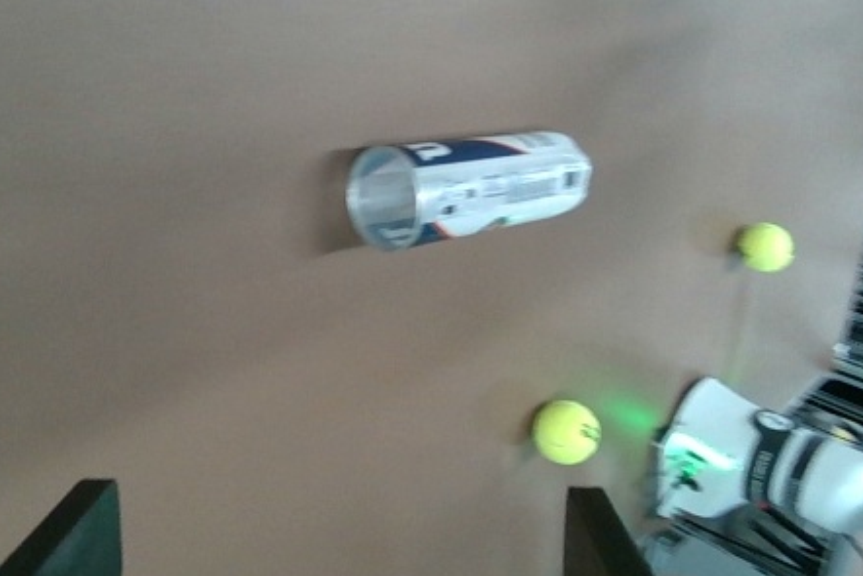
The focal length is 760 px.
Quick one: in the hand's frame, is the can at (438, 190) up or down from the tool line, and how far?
Up by 0.066 meters
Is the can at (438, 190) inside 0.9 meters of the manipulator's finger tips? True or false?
True
